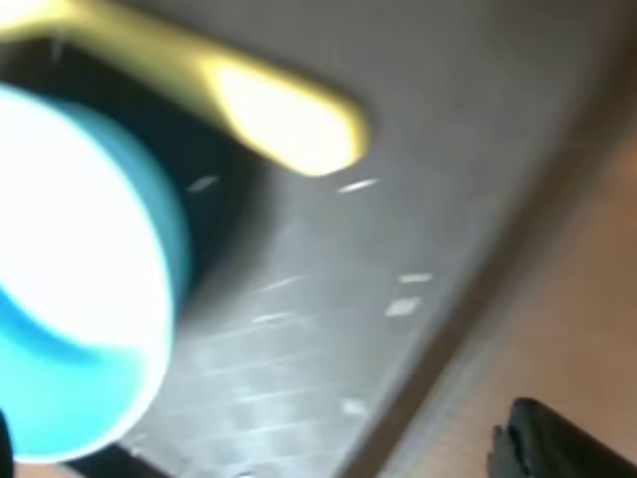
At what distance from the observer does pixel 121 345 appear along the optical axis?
246 millimetres

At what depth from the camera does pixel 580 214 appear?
20.4cm

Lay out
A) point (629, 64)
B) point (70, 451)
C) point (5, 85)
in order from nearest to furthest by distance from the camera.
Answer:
point (629, 64)
point (70, 451)
point (5, 85)

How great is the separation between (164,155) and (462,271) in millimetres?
102

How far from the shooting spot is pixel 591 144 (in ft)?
0.636

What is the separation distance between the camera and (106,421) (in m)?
0.212

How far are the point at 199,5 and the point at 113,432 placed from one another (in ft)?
0.437

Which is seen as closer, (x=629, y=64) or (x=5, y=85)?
(x=629, y=64)

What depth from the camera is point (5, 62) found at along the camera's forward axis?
0.741 ft

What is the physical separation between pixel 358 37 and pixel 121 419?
135mm

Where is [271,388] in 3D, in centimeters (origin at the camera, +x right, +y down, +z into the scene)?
(-1.7, 5.2, 24.0)

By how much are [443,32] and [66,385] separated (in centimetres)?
17.0

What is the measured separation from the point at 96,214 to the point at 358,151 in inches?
3.64

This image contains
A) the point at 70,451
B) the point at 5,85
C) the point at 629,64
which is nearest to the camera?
the point at 629,64

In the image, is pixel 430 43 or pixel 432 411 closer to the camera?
pixel 430 43

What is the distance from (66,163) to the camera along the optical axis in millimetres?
224

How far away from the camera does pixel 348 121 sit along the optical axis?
0.672 ft

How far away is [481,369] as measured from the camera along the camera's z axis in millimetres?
225

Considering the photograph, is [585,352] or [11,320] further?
[11,320]

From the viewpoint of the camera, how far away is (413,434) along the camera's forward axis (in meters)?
0.233

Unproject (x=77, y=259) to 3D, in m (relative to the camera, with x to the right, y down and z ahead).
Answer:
(-0.086, 0.007, 0.238)

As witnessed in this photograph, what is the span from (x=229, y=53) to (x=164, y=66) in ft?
0.074

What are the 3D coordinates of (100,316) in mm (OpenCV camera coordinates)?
(-80, 28, 245)
